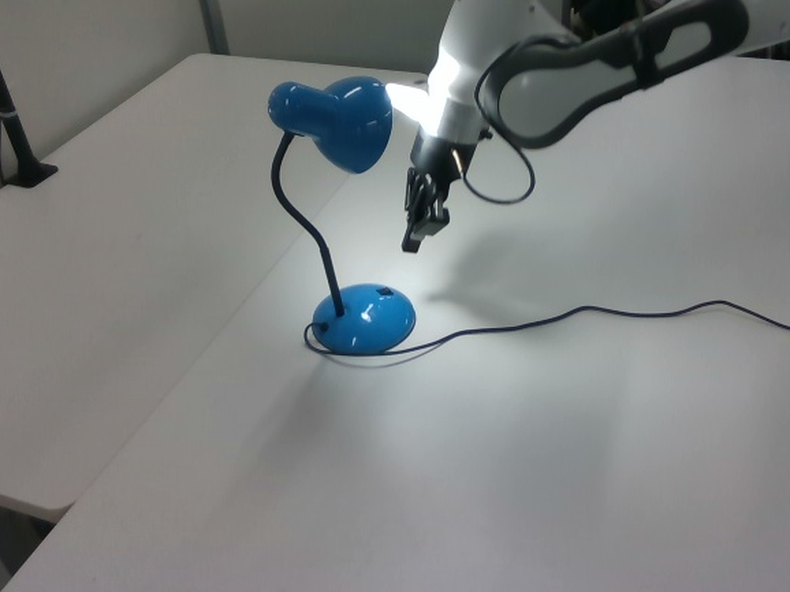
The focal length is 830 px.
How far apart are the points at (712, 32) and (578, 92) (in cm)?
13.3
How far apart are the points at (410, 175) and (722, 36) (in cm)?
43.7
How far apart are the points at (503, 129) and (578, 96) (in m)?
0.083
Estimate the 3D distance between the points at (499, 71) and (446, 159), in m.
0.164
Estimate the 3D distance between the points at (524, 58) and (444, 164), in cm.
19.6
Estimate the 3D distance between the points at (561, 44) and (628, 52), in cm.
10.4
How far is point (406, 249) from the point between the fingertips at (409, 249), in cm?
1.2
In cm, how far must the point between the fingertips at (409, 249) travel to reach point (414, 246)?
1.9
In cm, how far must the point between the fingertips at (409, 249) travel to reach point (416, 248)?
1.9
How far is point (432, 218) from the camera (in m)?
1.002
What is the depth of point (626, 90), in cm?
81.5
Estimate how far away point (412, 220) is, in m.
1.064
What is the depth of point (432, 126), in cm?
96.6
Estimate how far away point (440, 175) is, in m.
0.998
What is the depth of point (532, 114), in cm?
83.0
